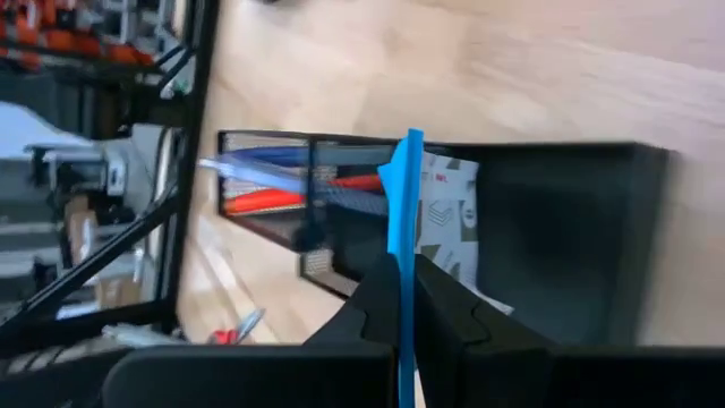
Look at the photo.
> Tell me the distance from the viewpoint to the spot at pixel (68, 108). In m, please.
0.413 metres.
> Depth-wise, the spot at pixel (248, 104) or the spot at pixel (638, 43): which comes first?
It looks like the spot at pixel (638, 43) is nearer.
> Could you estimate how far the spot at pixel (724, 269) is from the camera? In m, please.
I'd say 0.137 metres.
